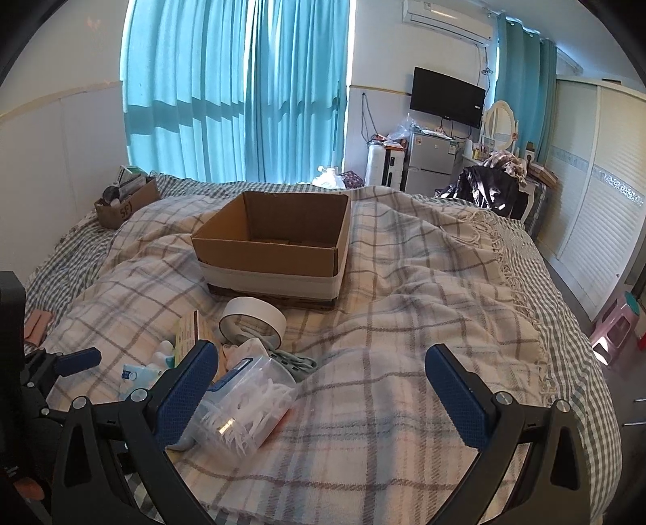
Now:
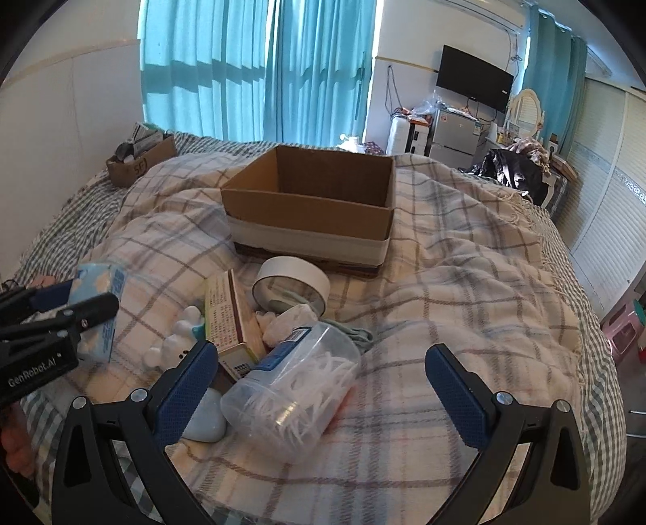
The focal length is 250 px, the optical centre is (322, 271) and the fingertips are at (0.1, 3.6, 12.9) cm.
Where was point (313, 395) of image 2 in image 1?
[252, 414]
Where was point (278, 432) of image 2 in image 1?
[225, 442]
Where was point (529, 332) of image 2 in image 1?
[470, 351]
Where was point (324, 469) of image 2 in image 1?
[261, 469]
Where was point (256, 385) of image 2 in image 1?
[209, 405]
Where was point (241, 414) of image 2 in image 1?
[198, 428]
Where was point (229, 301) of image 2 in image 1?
[193, 337]
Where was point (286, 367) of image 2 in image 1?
[231, 390]
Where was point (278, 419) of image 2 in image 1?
[223, 432]
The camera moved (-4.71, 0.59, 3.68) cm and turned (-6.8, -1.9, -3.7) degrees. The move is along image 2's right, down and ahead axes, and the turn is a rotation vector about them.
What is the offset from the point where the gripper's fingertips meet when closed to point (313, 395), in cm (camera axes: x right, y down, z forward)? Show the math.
In image 1: (252, 414)
Lens distortion: too large to triangulate
Depth ≈ 14.1 cm
Right of the camera ≈ -0.6 cm
Down from the camera ≈ 7.7 cm
From the fingertips = (right, down, depth) − fingertips = (-0.6, 7.7, 14.1) − (0.1, 3.6, 12.9) = (-0.7, 4.1, 1.2) cm
Between the fingers? no
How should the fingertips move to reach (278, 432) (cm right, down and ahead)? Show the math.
In image 1: (225, 442)
Lens distortion: too large to triangulate
Depth ≈ 11.6 cm
Right of the camera ≈ -2.4 cm
Down from the camera ≈ 8.9 cm
From the fingertips = (right, down, depth) − fingertips = (-2.4, 8.9, 11.6) − (0.1, 3.6, 12.9) = (-2.5, 5.3, -1.3) cm
Between the fingers? no
